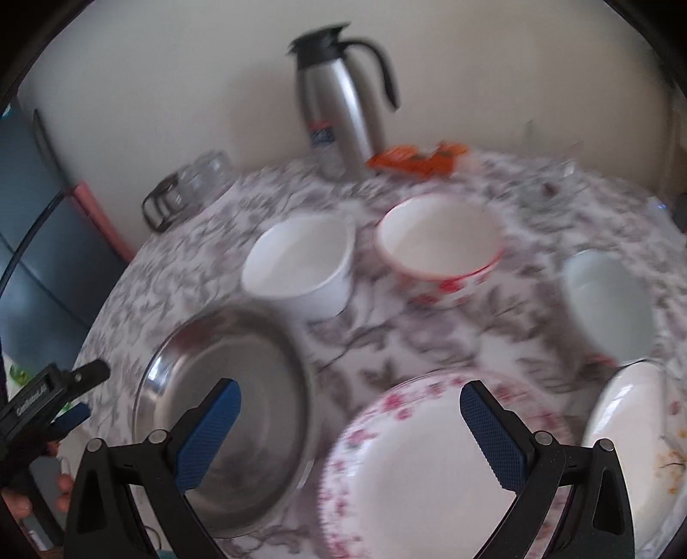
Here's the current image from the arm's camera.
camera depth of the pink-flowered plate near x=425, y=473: 154 mm
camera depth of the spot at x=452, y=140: 423 mm
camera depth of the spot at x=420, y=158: 348 mm
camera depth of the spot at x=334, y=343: 242 mm
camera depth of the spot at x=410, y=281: 203 mm
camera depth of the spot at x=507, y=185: 314 mm
